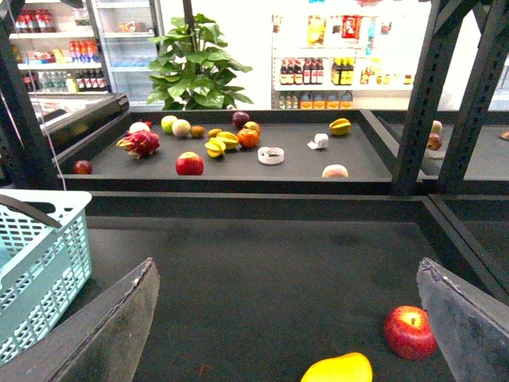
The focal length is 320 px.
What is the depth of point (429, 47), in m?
0.654
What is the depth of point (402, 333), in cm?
49.8
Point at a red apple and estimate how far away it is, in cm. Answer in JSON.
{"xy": [189, 162], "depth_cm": 101.6}
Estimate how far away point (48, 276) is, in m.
0.535
